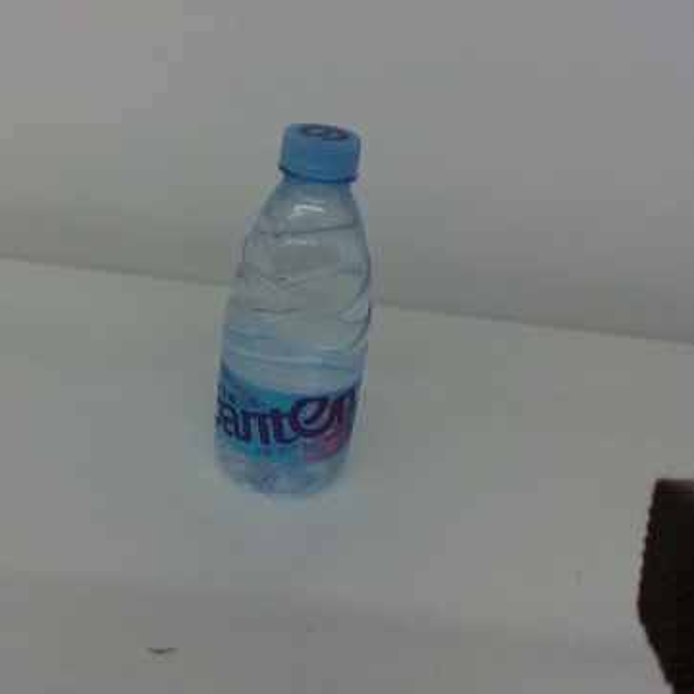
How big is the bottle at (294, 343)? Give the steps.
Actual span ≈ 16.0 cm
Opposite edges: (276, 496), (320, 125)
Span in pixels = √((320 − 276)² + (496 − 125)²) = 374 px
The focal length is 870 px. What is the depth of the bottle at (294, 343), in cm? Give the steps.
Depth = focal length × actual span ÷ span in pixels = 870 × 16.0 ÷ 374 = 37.2 cm
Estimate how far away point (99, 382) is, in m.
0.476
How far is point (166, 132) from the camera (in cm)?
61.0
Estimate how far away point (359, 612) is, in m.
0.354
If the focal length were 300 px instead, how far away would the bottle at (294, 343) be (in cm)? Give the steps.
Depth = focal length × actual span ÷ span in pixels = 300 × 16.0 ÷ 374 = 12.8 cm
